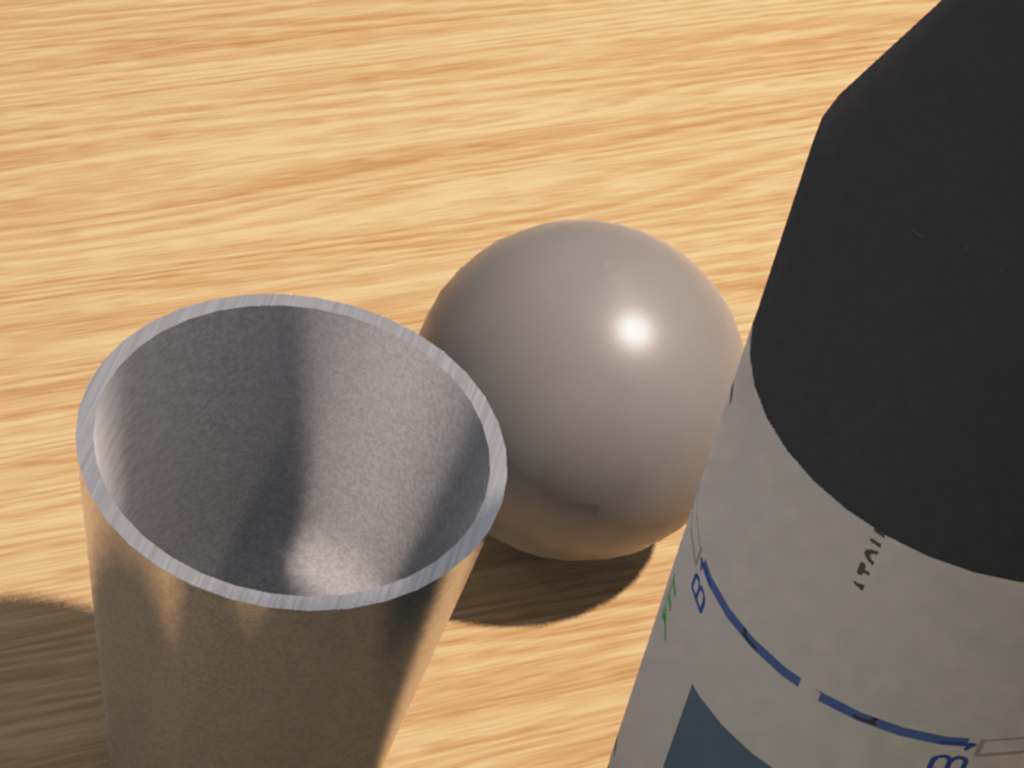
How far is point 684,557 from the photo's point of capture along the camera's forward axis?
422 millimetres

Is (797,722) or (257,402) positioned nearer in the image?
(797,722)

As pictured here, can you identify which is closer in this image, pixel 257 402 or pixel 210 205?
pixel 257 402

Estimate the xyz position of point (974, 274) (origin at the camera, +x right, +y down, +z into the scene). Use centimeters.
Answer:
(6.1, -1.4, 34.1)

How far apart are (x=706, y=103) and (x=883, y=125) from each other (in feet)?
1.078

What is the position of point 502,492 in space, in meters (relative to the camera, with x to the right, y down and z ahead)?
(-0.002, 0.019, 0.447)

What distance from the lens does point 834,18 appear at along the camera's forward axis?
0.716 metres

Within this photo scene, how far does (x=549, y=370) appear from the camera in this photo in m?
0.510

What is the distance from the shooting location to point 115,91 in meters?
0.642

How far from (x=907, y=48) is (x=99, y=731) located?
0.755 feet

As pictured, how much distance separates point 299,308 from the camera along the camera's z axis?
0.471m

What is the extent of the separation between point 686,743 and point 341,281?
0.694 feet

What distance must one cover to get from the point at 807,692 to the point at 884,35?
13.92 inches

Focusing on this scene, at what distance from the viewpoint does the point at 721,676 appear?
0.411 metres

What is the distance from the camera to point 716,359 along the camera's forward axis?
522mm

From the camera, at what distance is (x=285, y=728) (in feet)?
1.479
